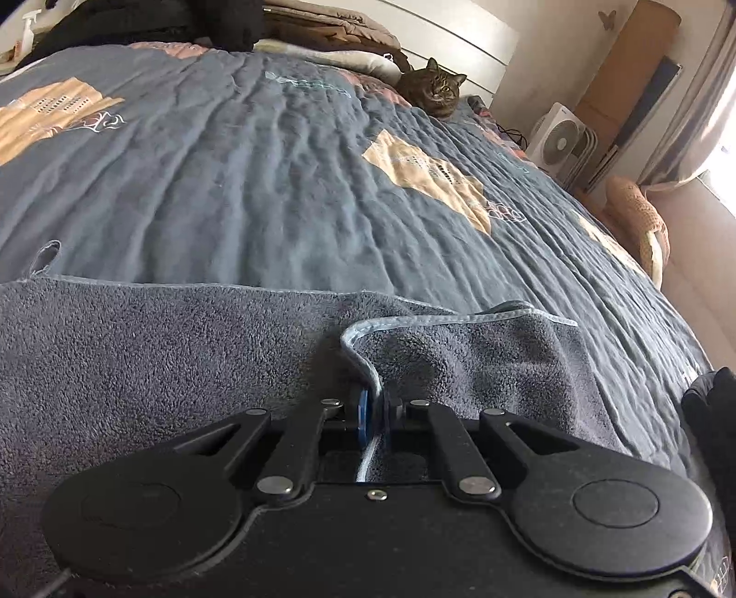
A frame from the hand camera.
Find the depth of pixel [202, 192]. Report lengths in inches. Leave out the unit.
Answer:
8.5
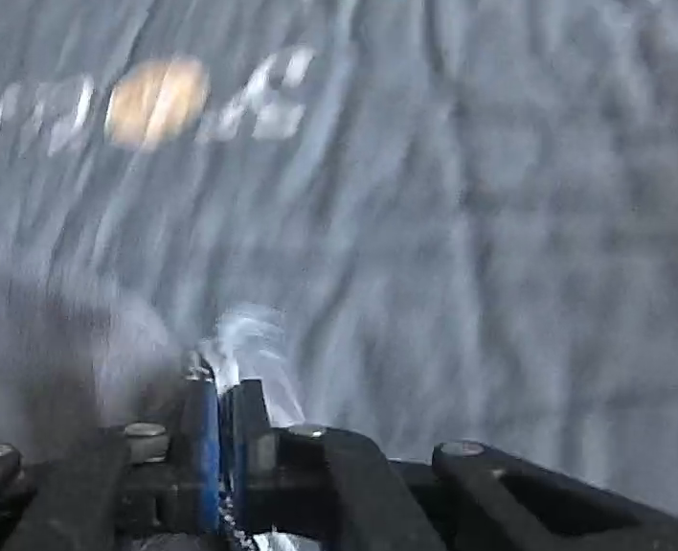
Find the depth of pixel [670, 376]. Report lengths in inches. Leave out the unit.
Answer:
9.3
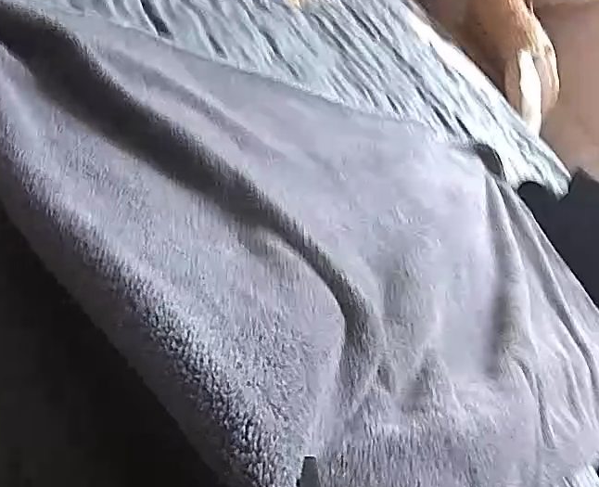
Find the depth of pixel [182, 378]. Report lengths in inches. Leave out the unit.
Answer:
5.7
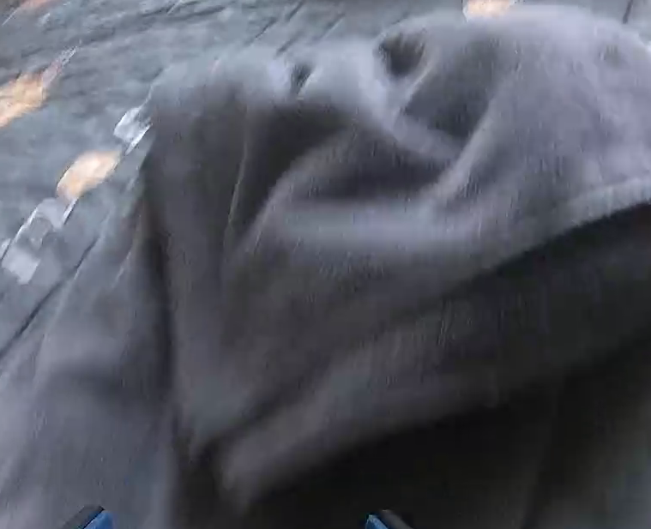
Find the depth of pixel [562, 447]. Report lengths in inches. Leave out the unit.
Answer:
8.0
